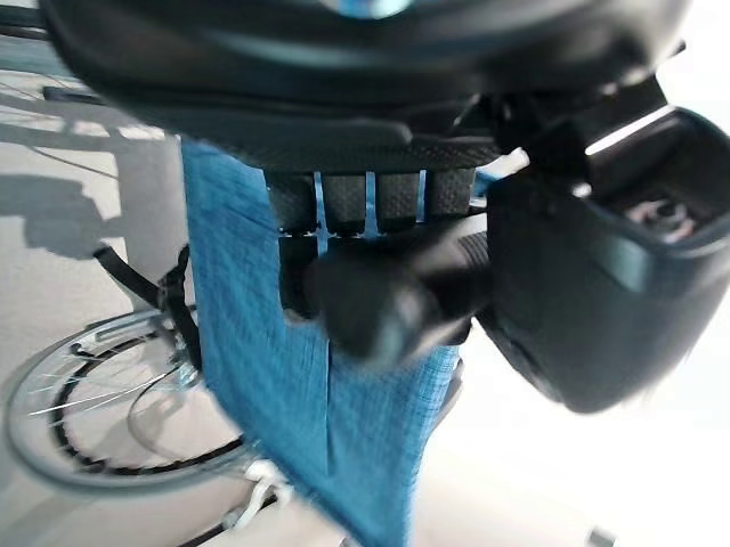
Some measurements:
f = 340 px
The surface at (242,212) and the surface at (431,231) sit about 0.165 m from each other.
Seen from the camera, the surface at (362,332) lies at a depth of 0.087 m.
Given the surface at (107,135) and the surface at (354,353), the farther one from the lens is the surface at (107,135).
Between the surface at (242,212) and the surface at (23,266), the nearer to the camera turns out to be the surface at (242,212).
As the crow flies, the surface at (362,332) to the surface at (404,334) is 0.012 m.
